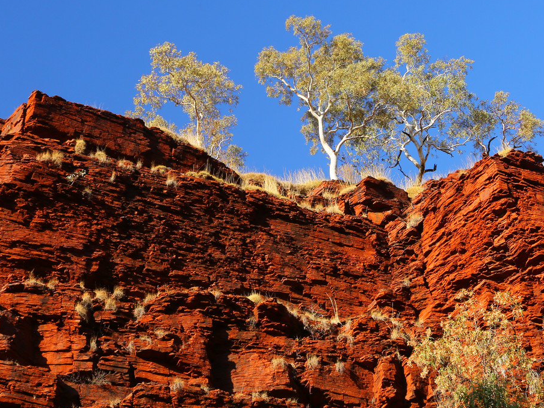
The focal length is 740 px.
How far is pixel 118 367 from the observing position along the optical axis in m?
19.4

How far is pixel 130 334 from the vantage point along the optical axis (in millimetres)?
20545

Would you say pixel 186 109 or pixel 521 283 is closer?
pixel 521 283

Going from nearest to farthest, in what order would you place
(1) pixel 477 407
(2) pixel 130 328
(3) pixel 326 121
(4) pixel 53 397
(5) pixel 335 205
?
(1) pixel 477 407
(4) pixel 53 397
(2) pixel 130 328
(5) pixel 335 205
(3) pixel 326 121

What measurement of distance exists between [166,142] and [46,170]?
617 cm

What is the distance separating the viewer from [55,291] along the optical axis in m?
20.8

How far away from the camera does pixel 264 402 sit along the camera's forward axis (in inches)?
751

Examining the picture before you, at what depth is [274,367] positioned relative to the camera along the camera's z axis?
20.4 metres

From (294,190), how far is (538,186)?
13031 millimetres

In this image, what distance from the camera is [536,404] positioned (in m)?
15.6

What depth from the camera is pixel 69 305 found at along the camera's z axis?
67.3 feet

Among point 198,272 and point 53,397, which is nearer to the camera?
point 53,397

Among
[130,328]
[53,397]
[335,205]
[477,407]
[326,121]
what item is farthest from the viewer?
[326,121]

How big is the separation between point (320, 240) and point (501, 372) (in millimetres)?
12169

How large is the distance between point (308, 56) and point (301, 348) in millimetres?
27170

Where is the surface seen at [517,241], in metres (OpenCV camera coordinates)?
(7.86, 1.20, 22.89)

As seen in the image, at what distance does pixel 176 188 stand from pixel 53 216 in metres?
4.70

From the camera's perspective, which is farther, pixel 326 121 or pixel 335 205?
pixel 326 121

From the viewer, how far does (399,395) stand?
20927 mm

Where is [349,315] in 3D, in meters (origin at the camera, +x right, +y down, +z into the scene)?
(2.74, 3.93, 25.64)

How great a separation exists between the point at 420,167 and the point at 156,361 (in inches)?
1040

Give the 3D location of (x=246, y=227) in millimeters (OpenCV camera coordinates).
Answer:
(-896, 864, 26814)

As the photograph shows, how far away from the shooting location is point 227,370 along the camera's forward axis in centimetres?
2074
